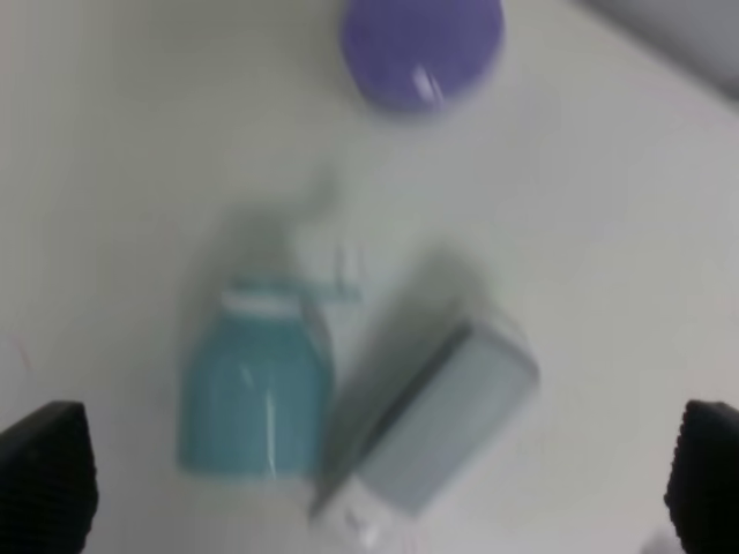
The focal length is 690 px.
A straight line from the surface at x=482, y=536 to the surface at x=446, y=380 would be thirteen centimetres long.
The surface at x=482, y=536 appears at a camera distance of thirty-eight centimetres.
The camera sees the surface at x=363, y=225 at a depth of thirty-eight centimetres.
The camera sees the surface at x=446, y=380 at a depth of twenty-nine centimetres.
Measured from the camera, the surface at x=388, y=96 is thirty-five centimetres away.
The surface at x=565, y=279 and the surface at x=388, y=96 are fourteen centimetres apart.
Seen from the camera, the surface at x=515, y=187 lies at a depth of thirty-eight centimetres.
